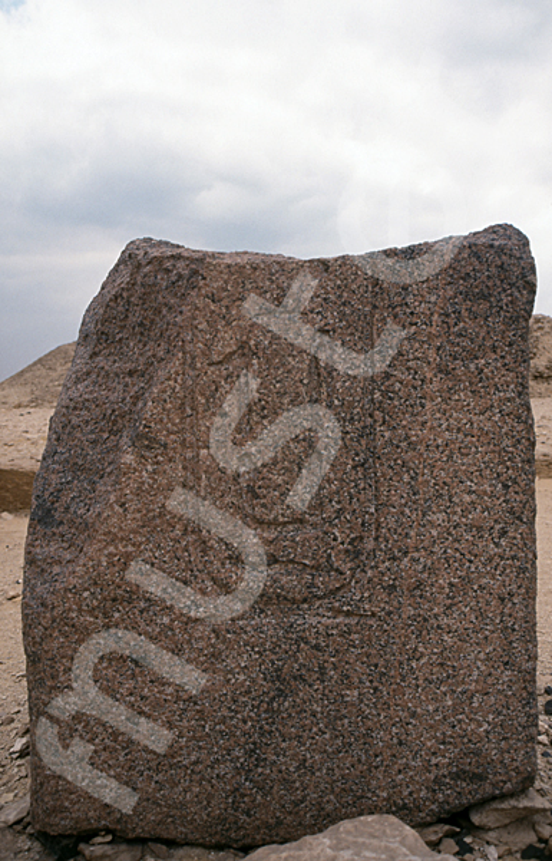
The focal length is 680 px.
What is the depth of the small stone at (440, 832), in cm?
180.2
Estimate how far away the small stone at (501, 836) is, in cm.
179.9
